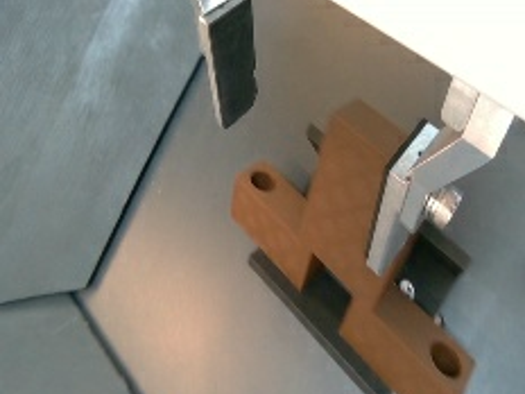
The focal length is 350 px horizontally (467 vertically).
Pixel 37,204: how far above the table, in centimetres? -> Its height is 5.3 centimetres.
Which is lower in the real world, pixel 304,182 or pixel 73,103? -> Pixel 304,182 is lower.
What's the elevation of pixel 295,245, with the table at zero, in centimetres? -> Its height is 4.7 centimetres.
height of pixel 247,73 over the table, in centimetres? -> It's 13.7 centimetres up.
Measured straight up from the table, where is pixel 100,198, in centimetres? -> It's 2.3 centimetres up.
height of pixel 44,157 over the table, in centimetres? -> It's 5.9 centimetres up.
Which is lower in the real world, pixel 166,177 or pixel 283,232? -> Pixel 166,177 is lower.
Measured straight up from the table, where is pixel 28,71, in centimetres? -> Its height is 8.2 centimetres.
